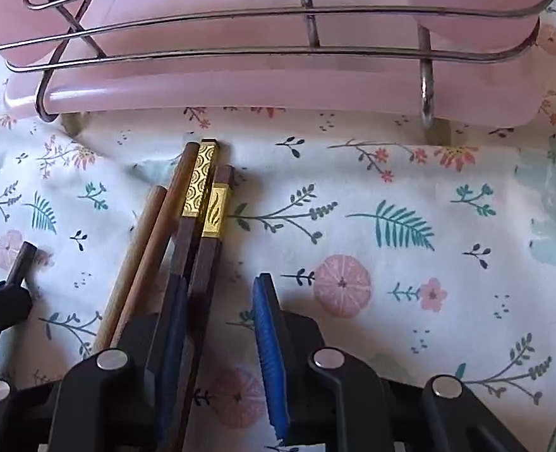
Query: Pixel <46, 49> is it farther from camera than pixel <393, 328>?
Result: yes
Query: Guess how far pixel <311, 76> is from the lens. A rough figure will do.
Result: Roughly 127 millimetres from the viewpoint.
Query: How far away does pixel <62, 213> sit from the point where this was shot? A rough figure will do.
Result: 165 millimetres.
